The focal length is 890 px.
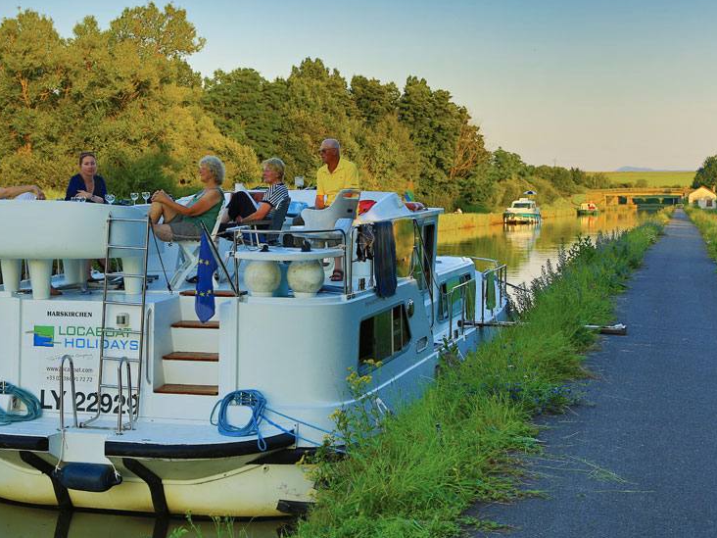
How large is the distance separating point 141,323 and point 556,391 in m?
3.71

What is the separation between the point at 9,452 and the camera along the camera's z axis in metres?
7.09

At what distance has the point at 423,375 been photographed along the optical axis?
959 cm

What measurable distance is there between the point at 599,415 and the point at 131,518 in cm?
413

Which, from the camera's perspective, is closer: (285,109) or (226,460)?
(226,460)

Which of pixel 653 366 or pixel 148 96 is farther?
pixel 148 96

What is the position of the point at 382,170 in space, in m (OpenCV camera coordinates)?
(1.75, -7.25, 65.17)

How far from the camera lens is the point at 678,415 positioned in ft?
26.0

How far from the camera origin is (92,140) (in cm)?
4061

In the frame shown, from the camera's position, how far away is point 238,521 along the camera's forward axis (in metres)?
7.30

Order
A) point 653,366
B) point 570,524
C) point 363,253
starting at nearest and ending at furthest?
point 570,524 → point 363,253 → point 653,366

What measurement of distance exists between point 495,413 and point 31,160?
36700 mm

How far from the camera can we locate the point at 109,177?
128ft

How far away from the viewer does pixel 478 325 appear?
38.1ft

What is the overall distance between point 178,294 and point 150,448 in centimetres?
168

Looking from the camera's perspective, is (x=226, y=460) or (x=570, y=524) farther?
(x=226, y=460)

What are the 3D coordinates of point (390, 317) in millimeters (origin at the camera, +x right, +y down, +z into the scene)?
(306, 473, 8642)

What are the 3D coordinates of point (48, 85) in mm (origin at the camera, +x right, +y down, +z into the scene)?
(-14209, -8402, 39906)

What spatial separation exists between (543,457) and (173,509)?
3022 millimetres

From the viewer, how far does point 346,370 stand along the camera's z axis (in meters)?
7.32

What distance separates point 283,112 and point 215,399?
194ft

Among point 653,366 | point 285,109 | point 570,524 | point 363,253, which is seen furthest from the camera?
point 285,109

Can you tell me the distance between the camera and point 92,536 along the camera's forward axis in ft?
24.0
